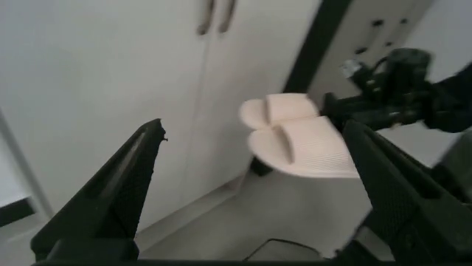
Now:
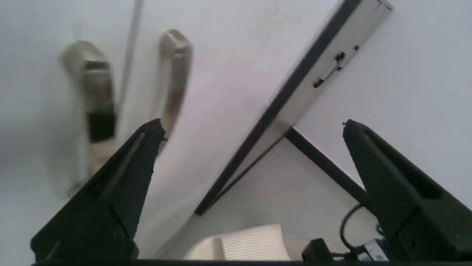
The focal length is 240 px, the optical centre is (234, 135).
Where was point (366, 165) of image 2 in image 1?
on the gripper
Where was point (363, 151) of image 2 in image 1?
on the gripper
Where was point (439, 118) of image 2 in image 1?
out of view
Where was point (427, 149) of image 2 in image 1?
out of view
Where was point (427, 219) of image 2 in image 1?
on the gripper
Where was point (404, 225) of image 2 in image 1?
on the gripper
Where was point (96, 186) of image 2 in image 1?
on the gripper
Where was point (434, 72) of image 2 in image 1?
out of view
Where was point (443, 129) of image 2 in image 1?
out of view
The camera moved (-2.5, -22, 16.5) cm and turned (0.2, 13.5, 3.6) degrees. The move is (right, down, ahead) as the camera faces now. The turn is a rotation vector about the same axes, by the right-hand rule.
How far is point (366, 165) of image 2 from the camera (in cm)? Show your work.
In image 1: it moves with the camera, so can't triangulate
Estimated depth ≈ 10.2 cm
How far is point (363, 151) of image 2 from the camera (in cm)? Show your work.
In image 1: it moves with the camera, so can't triangulate
Estimated depth ≈ 10.4 cm
